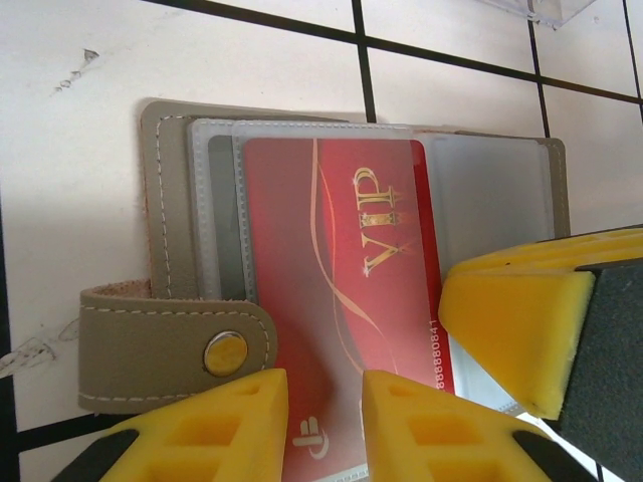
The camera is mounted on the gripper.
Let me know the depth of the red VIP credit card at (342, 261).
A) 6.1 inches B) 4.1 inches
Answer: B
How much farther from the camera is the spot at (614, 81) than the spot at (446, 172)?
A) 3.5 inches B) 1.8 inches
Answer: A
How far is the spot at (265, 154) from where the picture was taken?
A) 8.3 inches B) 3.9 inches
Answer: B
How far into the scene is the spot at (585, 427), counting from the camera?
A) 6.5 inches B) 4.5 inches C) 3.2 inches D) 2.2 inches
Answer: C
